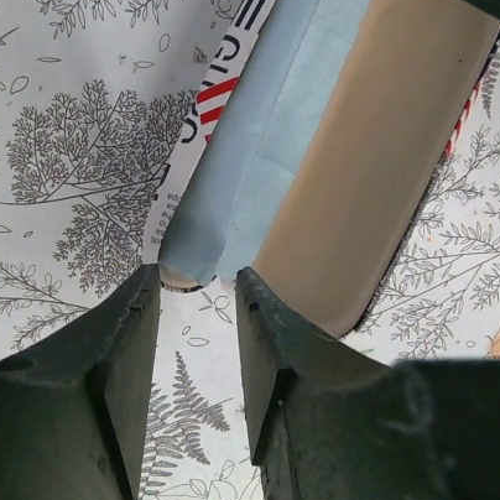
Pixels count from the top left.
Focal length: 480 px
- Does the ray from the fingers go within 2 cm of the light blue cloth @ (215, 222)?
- yes
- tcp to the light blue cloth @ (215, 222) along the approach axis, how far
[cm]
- 2.1 cm or so.
